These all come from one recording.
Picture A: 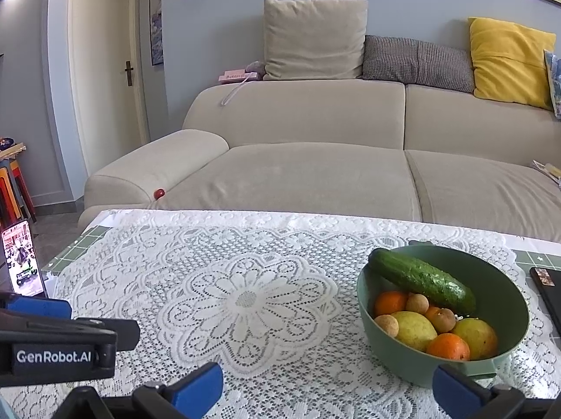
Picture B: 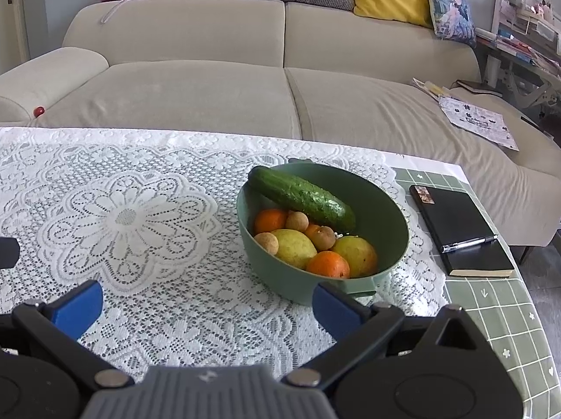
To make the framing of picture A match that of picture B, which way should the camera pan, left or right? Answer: right
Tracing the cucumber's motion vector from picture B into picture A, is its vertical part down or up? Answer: down
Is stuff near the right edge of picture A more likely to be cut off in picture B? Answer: no
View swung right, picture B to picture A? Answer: no
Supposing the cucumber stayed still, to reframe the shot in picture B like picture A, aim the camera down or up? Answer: up
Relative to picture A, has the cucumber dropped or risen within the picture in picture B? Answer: risen
